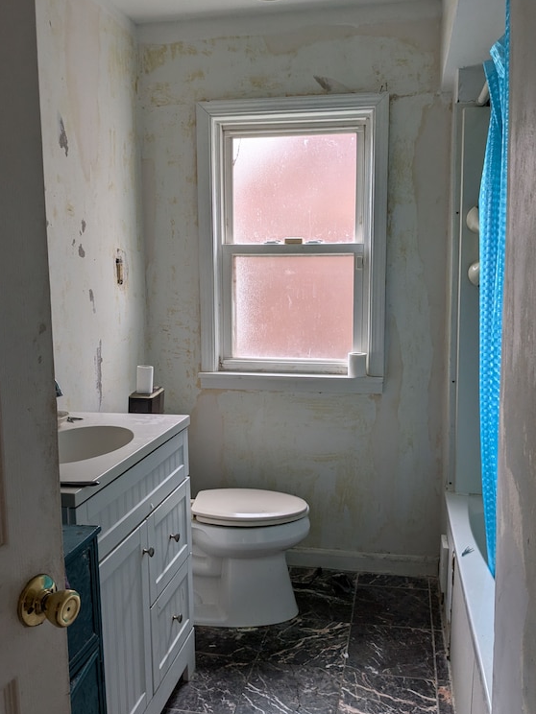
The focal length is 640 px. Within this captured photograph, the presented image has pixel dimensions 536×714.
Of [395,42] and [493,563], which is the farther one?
[395,42]

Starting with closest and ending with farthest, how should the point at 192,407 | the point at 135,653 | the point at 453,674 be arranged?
the point at 135,653
the point at 453,674
the point at 192,407

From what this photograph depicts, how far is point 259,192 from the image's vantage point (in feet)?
9.27

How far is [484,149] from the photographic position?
91.7 inches

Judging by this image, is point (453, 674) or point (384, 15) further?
point (384, 15)

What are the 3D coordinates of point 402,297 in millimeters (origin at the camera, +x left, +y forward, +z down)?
(-566, 2672, -254)

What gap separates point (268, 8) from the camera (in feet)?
8.40

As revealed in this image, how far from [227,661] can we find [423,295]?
5.25 ft

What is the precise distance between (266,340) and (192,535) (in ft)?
3.05

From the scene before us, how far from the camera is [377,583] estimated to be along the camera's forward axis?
275 centimetres

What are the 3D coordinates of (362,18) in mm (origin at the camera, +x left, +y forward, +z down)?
(-382, 2549, -1366)

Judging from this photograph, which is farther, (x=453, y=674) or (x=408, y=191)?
(x=408, y=191)

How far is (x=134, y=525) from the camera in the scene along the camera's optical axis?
67.3 inches

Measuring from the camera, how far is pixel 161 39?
107 inches

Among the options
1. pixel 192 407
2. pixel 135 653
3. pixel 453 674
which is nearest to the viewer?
pixel 135 653

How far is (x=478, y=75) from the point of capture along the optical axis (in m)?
2.34

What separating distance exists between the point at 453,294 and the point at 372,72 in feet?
3.17

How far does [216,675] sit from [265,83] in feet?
7.50

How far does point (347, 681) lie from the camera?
211 centimetres

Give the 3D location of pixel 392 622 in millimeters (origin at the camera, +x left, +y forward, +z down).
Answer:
(-479, 2446, 1023)

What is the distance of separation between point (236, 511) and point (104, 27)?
193 centimetres

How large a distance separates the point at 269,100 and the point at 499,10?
1.08 metres

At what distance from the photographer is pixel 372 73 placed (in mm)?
2573
